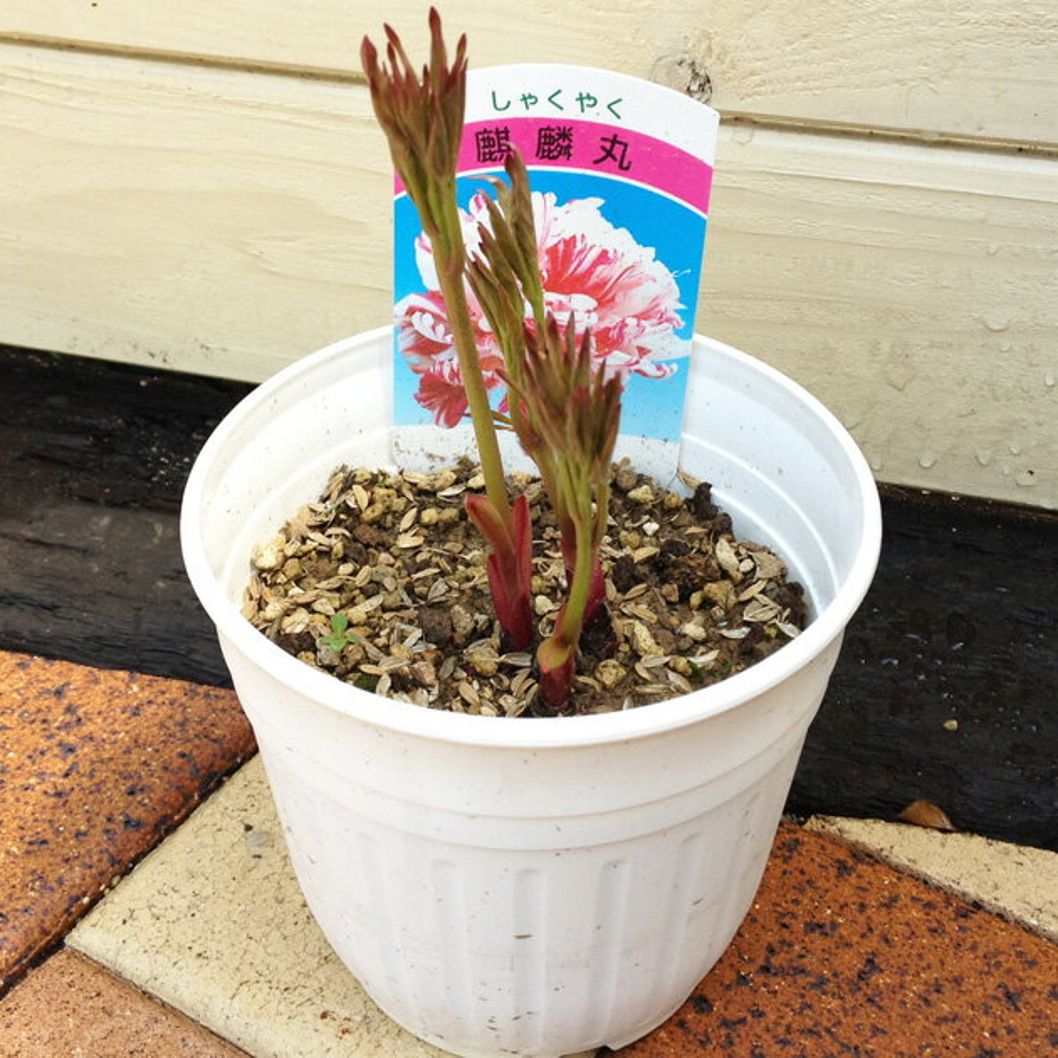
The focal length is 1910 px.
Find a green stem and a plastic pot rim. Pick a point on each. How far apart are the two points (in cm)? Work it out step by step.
Green stem: at (467, 356), depth ~ 42.0 cm
Plastic pot rim: at (528, 724), depth ~ 38.2 cm
Offset across the image ~ 7.8 cm
Depth offset = 42.0 - 38.2 = 3.8 cm
Straight-line distance = sqrt(offset across the image**2 + depth offset**2) = sqrt(7.8**2 + 3.8**2) = 8.7 cm
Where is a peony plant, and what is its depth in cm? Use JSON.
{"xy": [513, 351], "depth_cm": 41.7}
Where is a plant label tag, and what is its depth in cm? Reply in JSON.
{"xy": [581, 232], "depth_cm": 46.1}
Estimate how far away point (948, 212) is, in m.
0.601
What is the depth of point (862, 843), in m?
0.546
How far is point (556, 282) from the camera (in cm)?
46.4
